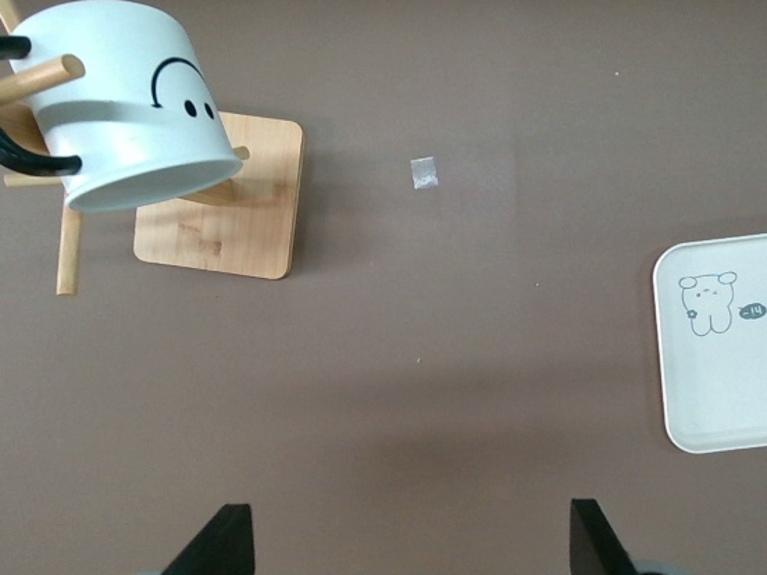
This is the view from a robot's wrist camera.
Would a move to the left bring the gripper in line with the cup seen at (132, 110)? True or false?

true

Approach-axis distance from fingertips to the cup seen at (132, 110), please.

123mm

